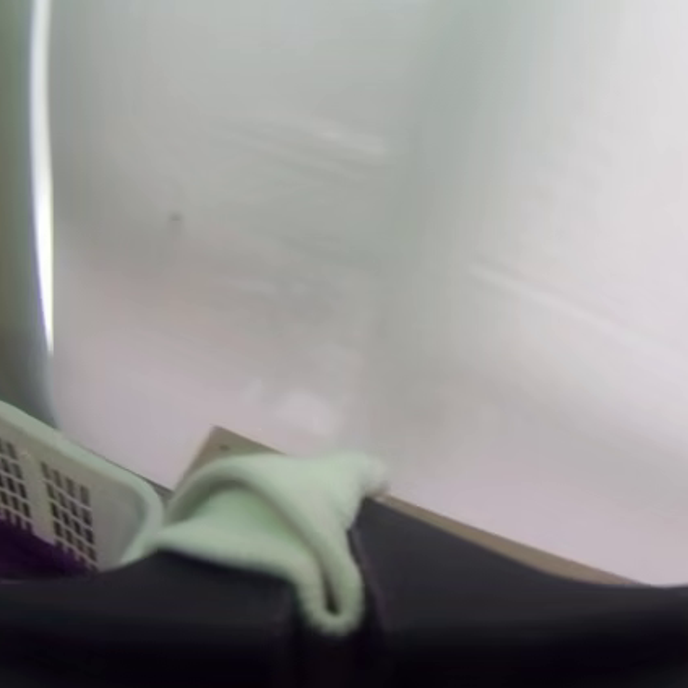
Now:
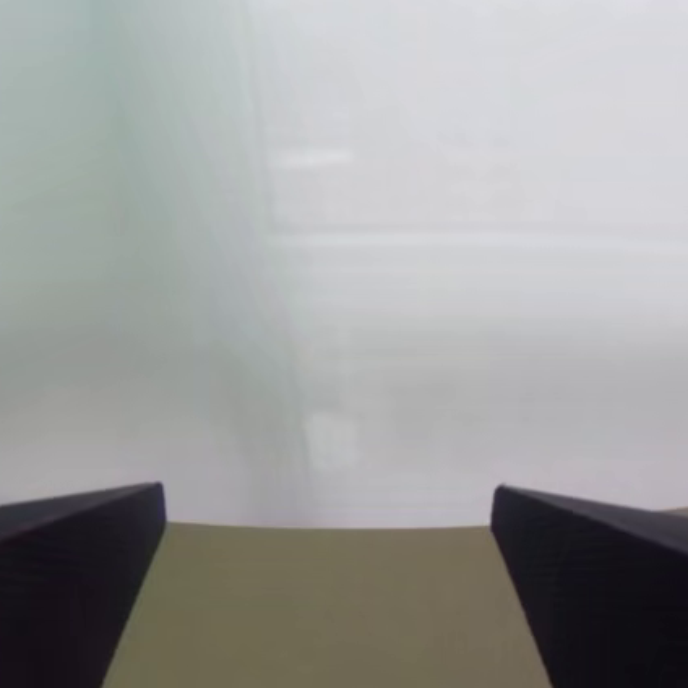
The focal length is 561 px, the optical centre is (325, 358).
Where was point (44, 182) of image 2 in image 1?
[331, 142]
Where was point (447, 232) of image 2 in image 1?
[617, 326]
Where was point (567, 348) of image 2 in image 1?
[650, 440]
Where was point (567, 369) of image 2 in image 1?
[642, 455]
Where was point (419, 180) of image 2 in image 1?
[619, 283]
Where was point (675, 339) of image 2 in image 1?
out of view
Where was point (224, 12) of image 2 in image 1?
[553, 98]
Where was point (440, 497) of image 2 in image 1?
[498, 517]
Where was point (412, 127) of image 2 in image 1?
[634, 245]
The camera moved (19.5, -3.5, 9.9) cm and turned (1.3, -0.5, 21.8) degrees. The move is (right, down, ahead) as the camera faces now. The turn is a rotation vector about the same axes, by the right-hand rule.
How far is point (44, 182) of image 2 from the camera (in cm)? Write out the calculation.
In image 1: (331, 142)
Lens distortion: too large to triangulate
Estimated depth: about 46.7 cm
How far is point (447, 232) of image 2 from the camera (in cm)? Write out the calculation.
In image 1: (617, 326)
Lens distortion: too large to triangulate
Estimated depth: about 47.4 cm
